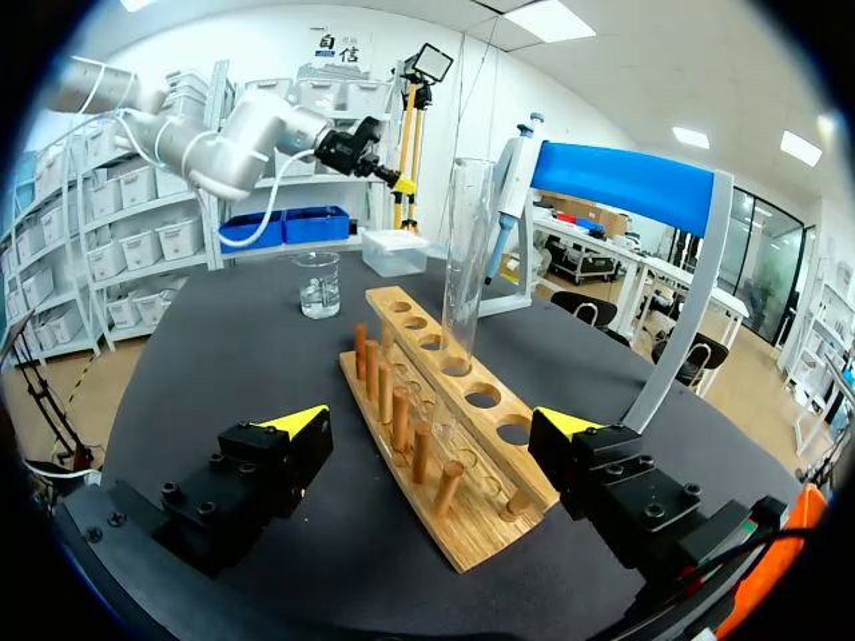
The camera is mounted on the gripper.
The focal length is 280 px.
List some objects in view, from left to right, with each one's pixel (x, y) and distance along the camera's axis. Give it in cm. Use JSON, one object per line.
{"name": "blue plastic bin", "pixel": [242, 227], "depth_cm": 130.9}
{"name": "blue plastic bin", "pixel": [306, 225], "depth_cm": 151.0}
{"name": "glass beaker", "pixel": [318, 278], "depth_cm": 35.3}
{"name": "white storage bin", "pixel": [326, 95], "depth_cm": 126.3}
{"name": "white storage bin", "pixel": [368, 98], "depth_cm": 137.1}
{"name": "clear plastic container", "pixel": [389, 253], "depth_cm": 52.2}
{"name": "wooden test tube rack", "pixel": [501, 494], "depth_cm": 16.1}

